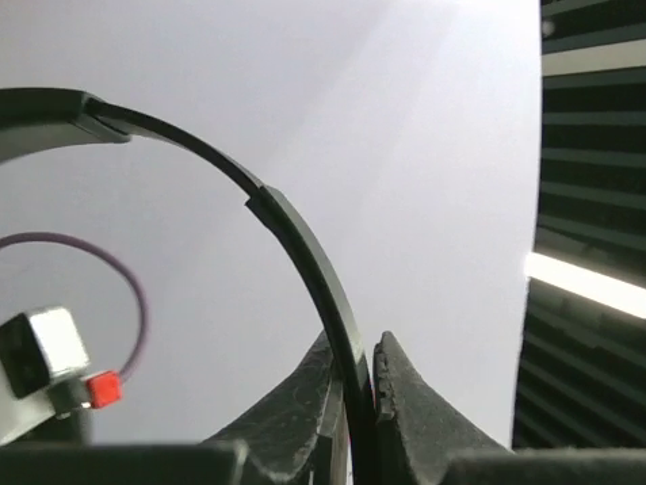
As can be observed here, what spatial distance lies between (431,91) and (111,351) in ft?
1.832

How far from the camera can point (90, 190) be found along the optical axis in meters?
0.740

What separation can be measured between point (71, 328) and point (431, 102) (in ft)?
2.046

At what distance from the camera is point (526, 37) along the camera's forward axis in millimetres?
854

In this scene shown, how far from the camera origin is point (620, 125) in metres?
2.179

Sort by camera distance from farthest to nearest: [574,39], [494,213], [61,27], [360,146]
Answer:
[574,39] > [494,213] > [360,146] > [61,27]

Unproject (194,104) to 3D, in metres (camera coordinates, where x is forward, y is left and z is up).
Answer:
(0.757, 0.160, 0.173)

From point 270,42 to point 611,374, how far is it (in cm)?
217.0

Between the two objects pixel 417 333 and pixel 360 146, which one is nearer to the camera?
pixel 360 146

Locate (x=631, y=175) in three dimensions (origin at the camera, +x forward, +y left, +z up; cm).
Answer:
(217.3, -119.3, 26.0)

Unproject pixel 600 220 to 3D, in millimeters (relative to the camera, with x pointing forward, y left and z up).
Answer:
(2326, -1144, 93)

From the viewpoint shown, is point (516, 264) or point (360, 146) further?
point (516, 264)

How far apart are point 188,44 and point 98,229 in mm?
256

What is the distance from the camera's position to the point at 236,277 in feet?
2.665

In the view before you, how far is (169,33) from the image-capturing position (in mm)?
737

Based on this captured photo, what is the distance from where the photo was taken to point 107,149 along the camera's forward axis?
73.9cm

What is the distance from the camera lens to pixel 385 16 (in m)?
0.795

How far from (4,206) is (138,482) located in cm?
77.1

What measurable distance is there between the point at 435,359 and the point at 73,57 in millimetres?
651

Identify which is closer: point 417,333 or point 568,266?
point 417,333

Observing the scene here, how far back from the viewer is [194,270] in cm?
79.5

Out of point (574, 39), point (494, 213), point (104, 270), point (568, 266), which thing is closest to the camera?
point (104, 270)

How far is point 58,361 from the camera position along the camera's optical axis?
0.322 m
